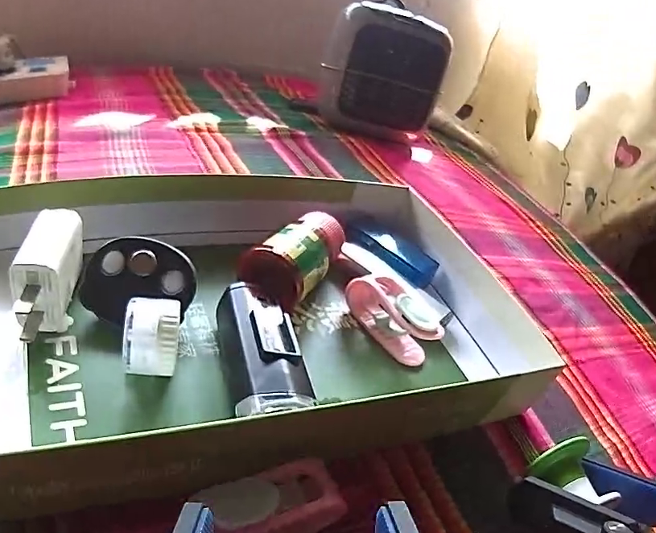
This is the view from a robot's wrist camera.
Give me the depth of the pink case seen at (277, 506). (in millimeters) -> 138 mm.
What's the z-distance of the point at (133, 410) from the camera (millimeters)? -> 157 mm.
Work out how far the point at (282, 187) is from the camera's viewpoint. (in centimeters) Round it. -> 26 cm.
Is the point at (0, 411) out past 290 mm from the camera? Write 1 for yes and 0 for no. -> 0
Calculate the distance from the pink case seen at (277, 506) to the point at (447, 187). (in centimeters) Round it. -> 36 cm.
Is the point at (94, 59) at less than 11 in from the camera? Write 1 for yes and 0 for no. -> 0
